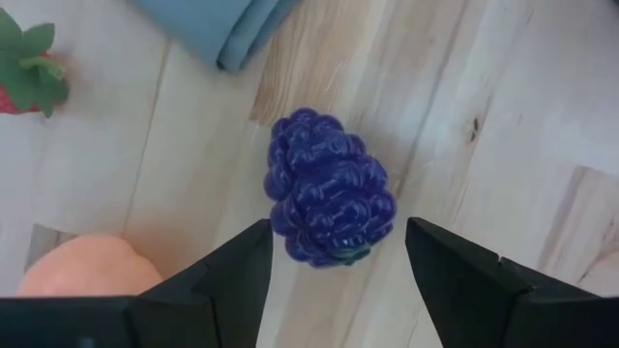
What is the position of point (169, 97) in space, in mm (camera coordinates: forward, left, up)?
(145, 65, 36)

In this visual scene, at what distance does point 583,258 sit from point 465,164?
77 millimetres

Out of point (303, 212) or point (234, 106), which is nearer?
point (303, 212)

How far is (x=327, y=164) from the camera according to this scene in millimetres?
112

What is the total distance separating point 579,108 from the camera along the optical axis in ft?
0.477

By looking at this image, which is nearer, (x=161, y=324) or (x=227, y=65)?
(x=161, y=324)

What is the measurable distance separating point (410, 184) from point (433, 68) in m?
0.054

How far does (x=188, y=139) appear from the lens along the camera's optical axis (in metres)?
0.147

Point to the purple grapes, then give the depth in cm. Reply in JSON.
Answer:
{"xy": [329, 188], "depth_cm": 10.7}

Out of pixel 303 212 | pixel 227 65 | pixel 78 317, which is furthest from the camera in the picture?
pixel 227 65

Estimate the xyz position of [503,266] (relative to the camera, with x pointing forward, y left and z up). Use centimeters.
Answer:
(6.9, -4.3, -2.0)

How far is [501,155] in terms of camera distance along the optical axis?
0.486 feet

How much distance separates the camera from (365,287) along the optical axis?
156 millimetres

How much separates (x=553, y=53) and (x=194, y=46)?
0.160 metres

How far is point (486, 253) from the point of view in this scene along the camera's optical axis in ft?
0.248

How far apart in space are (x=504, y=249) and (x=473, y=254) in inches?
3.86

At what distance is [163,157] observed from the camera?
0.148m

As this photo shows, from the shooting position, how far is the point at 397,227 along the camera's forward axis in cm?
15.2
